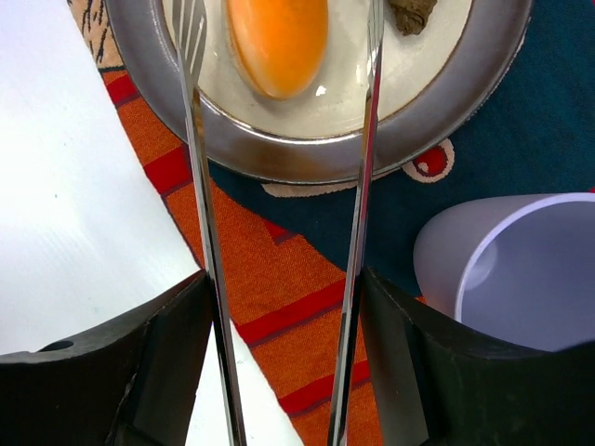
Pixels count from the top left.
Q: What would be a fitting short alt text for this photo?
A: Gripper reaching over a tabletop dish
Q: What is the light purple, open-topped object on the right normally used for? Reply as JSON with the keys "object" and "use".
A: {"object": "cup", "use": "holding drinks"}
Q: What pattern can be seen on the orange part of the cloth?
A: It has darker red stripes running across it.
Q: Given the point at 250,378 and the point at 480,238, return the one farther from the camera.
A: point at 250,378
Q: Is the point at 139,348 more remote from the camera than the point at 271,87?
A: No
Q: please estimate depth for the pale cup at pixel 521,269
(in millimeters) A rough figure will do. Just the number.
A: 201
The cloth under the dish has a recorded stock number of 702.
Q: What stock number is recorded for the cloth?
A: The cloth's recorded stock number is 702.
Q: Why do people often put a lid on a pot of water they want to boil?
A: A lid keeps the heat in, so the water boils sooner.
